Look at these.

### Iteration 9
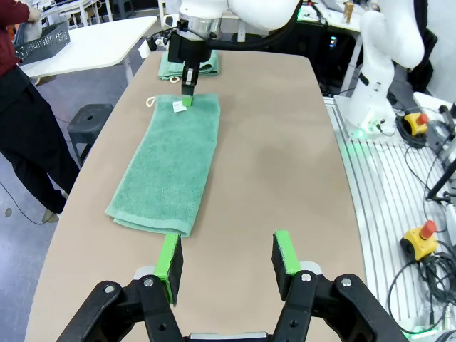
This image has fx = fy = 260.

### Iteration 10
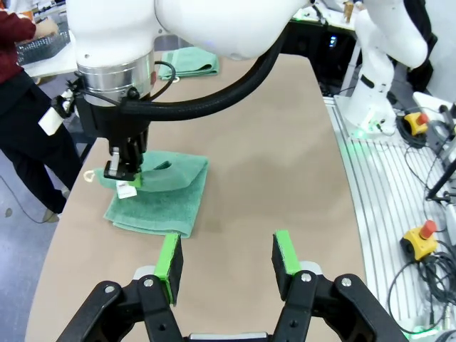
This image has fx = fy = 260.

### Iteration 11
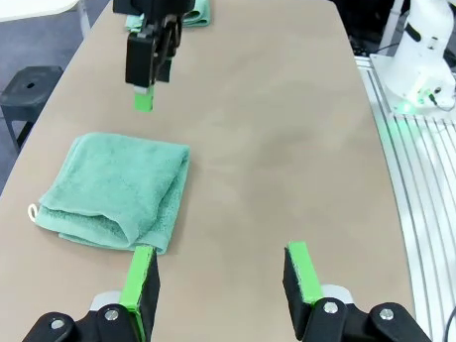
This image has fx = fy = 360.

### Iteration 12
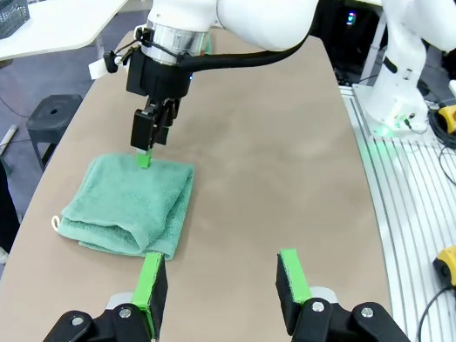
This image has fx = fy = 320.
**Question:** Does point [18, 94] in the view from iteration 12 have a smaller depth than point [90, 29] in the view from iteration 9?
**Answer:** No

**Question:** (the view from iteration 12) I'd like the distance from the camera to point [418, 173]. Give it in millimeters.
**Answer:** ~737 mm

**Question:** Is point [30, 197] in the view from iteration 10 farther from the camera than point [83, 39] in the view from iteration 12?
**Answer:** Yes

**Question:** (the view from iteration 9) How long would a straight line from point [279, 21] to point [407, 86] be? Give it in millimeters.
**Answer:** ~3144 mm

